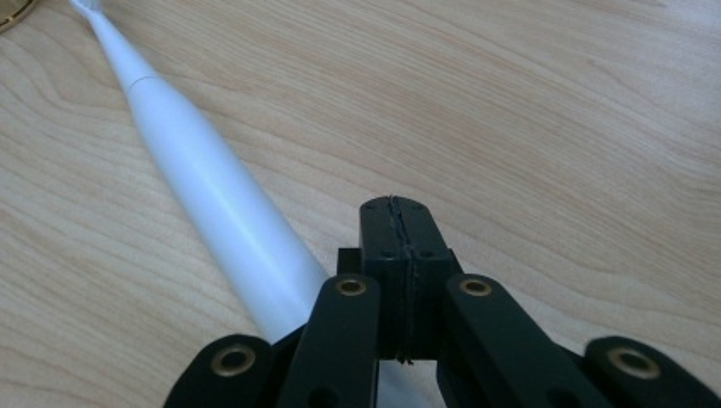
Q: Along the viewing direction, how far away is the spot at x=648, y=89?
(A) 278 mm
(B) 163 mm
(C) 95 mm
A: B
Q: Tell me the distance from the camera to the spot at x=351, y=225.
(A) 133 mm
(B) 269 mm
(C) 1096 mm
(D) 543 mm
A: A
Q: Range to the spot at x=101, y=157?
(A) 41 mm
(B) 144 mm
(C) 62 mm
(D) 95 mm
A: B
Q: Which of the spot at x=667, y=332 and the spot at x=97, y=179 is the camera farther from?
(A) the spot at x=97, y=179
(B) the spot at x=667, y=332
A: A
Q: Depth estimate for the spot at x=19, y=254, please.
(A) 1048 mm
(B) 127 mm
(C) 256 mm
(D) 518 mm
A: B
Q: What is the distance between the camera and the spot at x=517, y=216?
(A) 135 mm
(B) 18 mm
(C) 36 mm
(D) 70 mm
A: A
